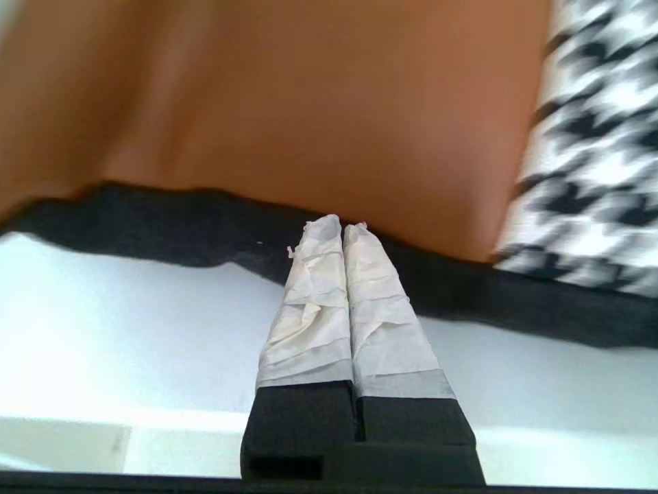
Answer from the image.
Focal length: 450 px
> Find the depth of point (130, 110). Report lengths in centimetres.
16.6 cm
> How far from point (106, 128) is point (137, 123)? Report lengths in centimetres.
1.2 cm
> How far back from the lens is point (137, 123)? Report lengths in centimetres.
16.5 cm
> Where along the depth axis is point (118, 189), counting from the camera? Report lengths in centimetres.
16.5 cm
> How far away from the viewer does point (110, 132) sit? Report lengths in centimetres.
16.4 cm
